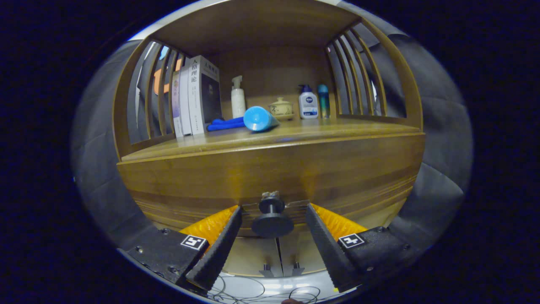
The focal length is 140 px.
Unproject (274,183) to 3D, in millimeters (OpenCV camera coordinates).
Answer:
(0, 33, 132)

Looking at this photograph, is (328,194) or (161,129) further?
(161,129)

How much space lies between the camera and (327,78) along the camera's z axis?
0.410 meters

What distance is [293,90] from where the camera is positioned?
1.401ft

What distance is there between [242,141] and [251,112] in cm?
5.3

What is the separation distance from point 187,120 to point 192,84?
0.379 feet

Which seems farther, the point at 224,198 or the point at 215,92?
the point at 215,92

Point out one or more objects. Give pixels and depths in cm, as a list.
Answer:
- blue cloth (226, 123): 32.4 cm
- wooden cabinet (270, 173): 12.8 cm
- small lidded ceramic pot (281, 108): 37.7 cm
- white pump bottle (308, 102): 40.4 cm
- white spray bottle (238, 98): 38.9 cm
- blue cylinder (258, 118): 15.4 cm

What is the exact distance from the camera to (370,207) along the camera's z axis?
0.155 m

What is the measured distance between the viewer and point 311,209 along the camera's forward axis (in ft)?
0.420

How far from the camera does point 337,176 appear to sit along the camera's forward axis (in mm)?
133

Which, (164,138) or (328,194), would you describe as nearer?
(328,194)

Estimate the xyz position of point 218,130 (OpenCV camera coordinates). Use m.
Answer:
(-0.133, -0.064, 0.305)

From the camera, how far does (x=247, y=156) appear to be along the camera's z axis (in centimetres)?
12.1

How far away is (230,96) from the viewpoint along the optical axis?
1.389 ft

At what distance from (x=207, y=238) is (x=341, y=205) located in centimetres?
15.9

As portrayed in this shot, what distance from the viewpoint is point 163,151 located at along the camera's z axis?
0.406ft

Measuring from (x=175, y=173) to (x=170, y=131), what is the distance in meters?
0.260
